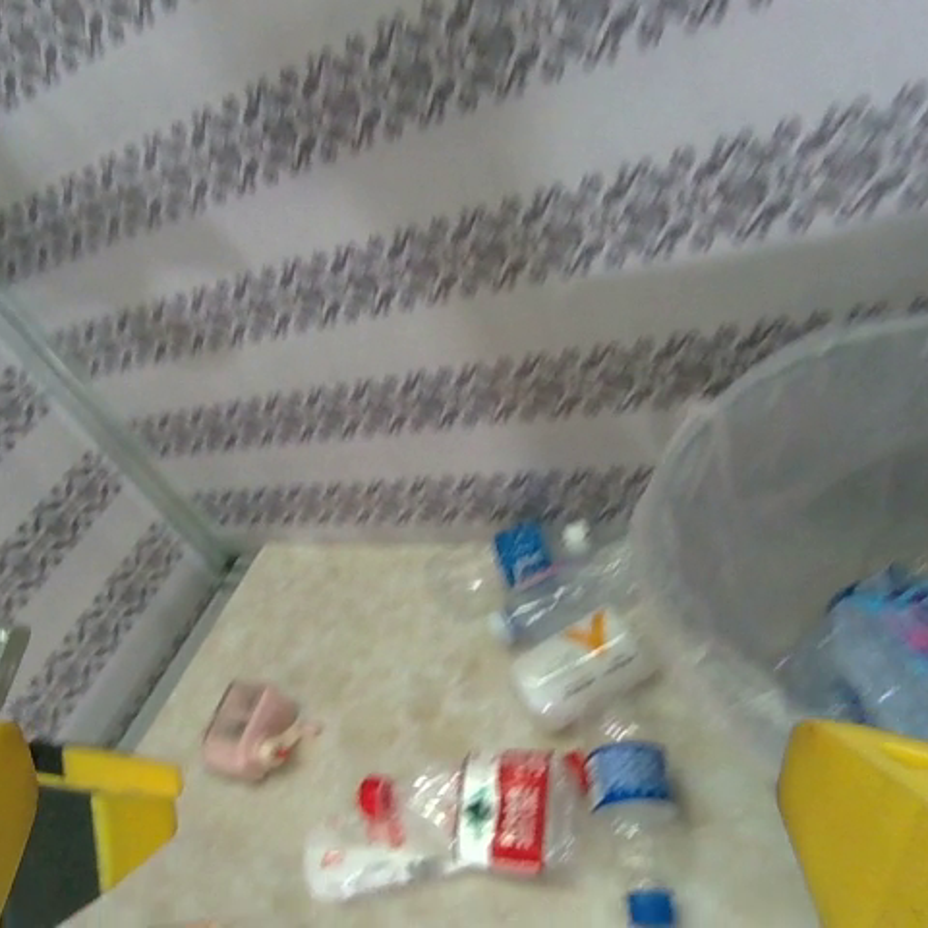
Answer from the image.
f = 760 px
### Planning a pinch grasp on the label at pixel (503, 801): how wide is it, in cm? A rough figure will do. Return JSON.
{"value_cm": 6}

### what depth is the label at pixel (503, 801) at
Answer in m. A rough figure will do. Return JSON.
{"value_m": 0.55}

